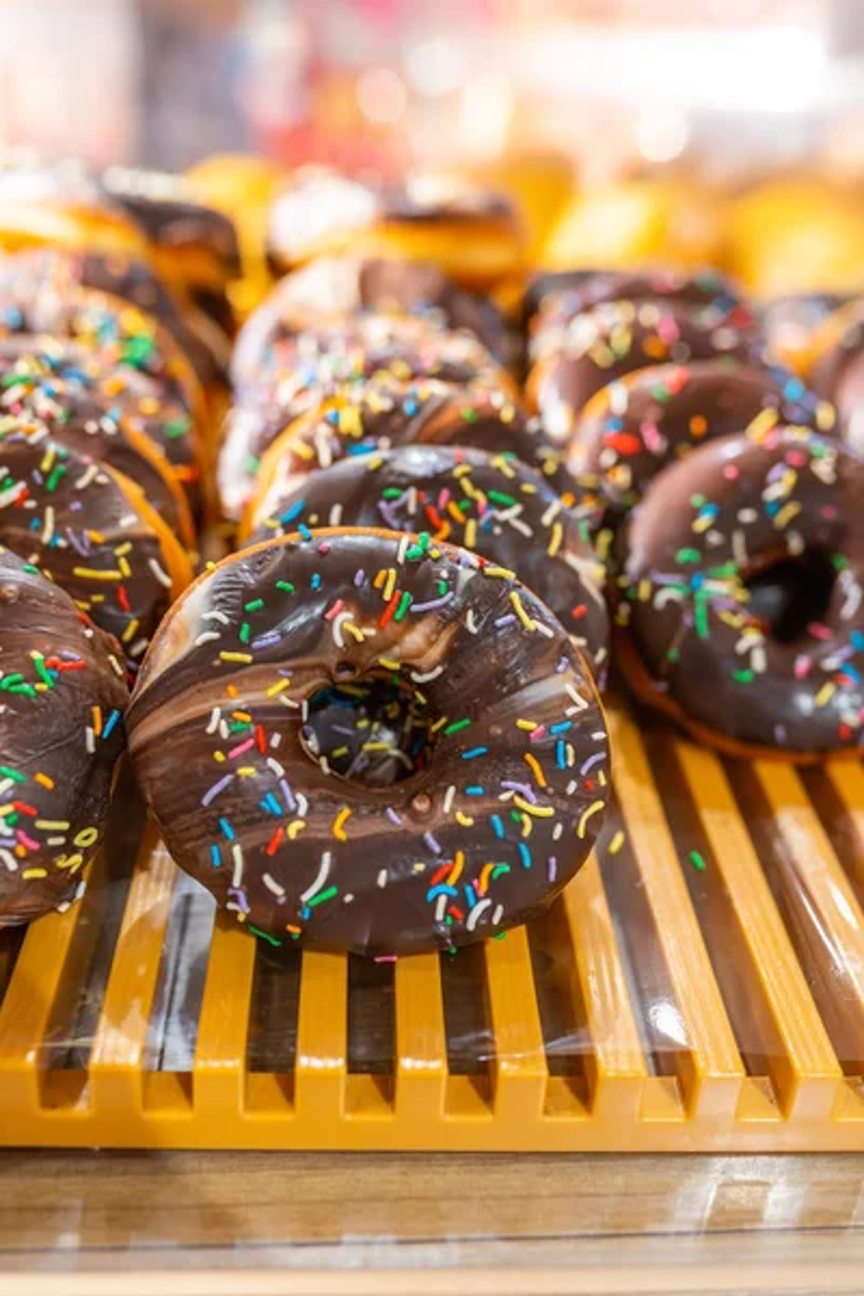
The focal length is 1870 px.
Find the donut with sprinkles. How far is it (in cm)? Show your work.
Location: (353, 672)
Opposite edges: (141, 677), (603, 811)
Size in pixels = sqrt((603 - 141)^2 + (811 - 677)^2) = 481 px
True size ≈ 9.0 cm
Depth = focal length * true size / size in pixels = 1870 * 9.0 / 481 = 35.0 cm
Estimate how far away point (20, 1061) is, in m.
0.331
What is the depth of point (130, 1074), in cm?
33.4
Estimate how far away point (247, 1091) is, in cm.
34.3
